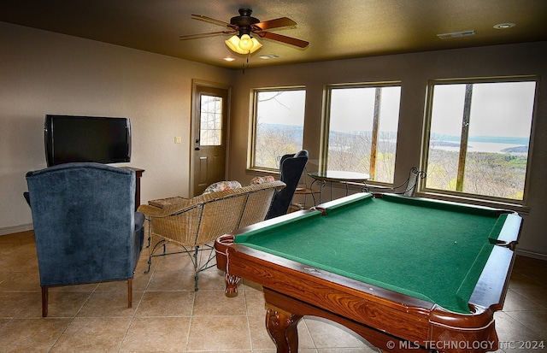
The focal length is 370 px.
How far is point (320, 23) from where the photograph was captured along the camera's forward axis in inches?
160

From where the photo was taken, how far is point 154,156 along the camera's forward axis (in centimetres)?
627

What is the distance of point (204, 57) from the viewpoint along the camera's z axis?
249 inches

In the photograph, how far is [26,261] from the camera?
376 cm

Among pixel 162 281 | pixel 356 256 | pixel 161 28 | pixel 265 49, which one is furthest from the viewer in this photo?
pixel 265 49

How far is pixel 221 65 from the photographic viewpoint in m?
7.04

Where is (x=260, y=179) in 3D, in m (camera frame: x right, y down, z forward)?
(-0.13, 0.03, 3.69)

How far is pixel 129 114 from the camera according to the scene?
584 cm

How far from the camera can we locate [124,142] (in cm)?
538

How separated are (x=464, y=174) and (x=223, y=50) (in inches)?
155

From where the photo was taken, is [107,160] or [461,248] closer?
[461,248]

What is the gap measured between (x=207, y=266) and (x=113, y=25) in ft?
10.0

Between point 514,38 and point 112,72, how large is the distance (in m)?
5.35

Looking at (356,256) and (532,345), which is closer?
(356,256)

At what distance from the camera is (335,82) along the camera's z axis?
6191mm

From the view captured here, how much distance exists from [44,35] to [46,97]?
783mm

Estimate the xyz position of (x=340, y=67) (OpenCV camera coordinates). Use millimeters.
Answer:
(1096, -1787, 6094)

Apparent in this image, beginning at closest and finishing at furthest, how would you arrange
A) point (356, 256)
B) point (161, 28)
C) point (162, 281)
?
point (356, 256), point (162, 281), point (161, 28)

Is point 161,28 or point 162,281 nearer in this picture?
point 162,281

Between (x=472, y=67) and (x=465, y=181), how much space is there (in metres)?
1.54

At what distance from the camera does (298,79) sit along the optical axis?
6.62m

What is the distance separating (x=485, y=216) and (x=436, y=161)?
9.34 feet

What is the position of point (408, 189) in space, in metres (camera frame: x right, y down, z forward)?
(1.75, 0.17, 4.83)
